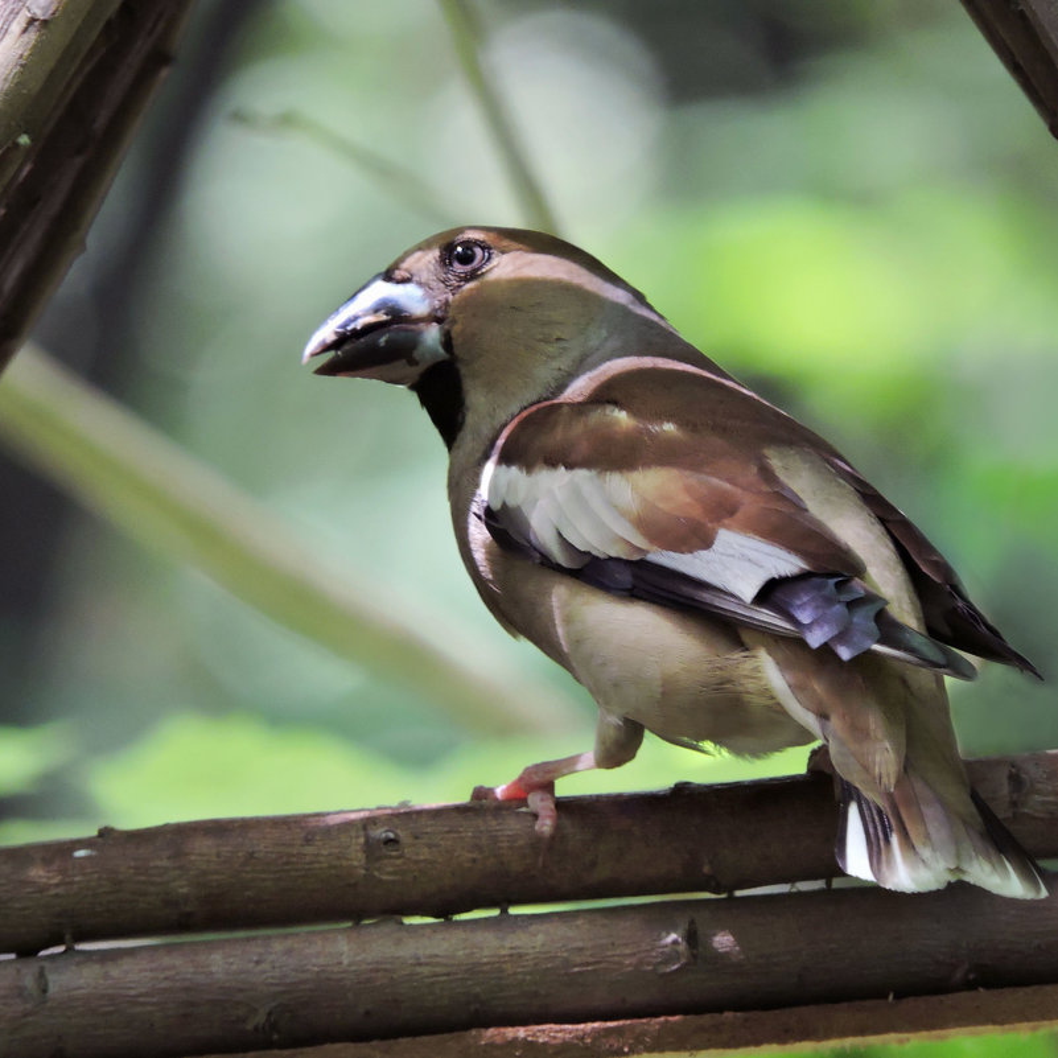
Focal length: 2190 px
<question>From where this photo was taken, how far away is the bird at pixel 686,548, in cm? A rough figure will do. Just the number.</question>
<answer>35</answer>
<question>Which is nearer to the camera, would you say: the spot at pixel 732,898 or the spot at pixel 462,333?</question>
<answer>spot at pixel 732,898</answer>
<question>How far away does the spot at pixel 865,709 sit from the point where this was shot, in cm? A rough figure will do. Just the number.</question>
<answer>33</answer>
